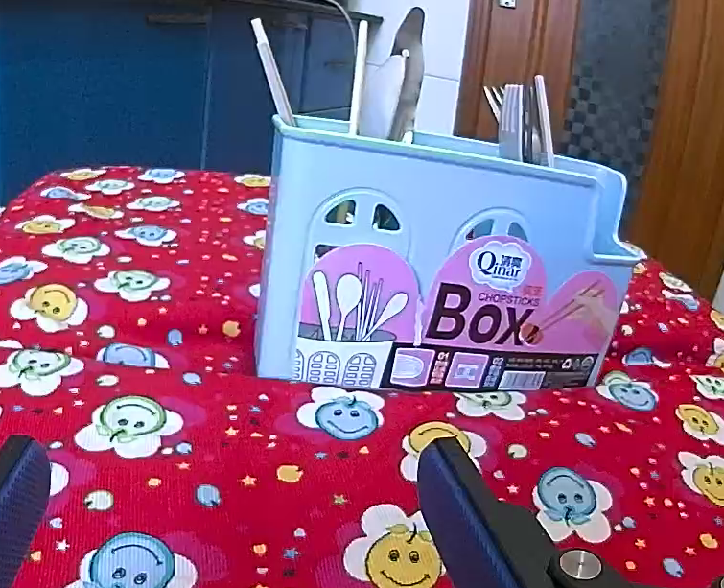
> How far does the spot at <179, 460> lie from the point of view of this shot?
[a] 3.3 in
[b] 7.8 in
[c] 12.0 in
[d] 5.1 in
[b]
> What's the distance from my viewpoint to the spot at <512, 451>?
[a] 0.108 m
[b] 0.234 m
[b]
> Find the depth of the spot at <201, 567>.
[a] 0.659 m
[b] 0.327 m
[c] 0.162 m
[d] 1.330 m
[c]
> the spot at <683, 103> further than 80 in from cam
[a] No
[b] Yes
[a]
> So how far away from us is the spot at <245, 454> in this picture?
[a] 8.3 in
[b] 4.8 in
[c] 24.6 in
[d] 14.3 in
[a]
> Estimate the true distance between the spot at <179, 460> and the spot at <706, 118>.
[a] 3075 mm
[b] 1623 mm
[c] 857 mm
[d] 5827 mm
[b]
